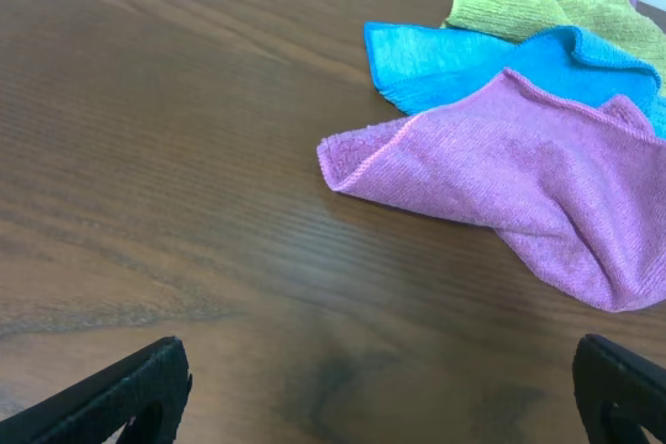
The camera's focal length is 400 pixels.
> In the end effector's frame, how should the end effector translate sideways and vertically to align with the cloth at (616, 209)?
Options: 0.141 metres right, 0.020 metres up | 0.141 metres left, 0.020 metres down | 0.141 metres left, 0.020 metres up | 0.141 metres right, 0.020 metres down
0.141 metres right, 0.020 metres down
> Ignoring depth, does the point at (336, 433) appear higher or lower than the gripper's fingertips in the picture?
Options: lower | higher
lower
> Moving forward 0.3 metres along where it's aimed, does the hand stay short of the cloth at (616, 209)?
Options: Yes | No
No
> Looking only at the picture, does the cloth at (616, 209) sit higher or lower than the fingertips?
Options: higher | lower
higher
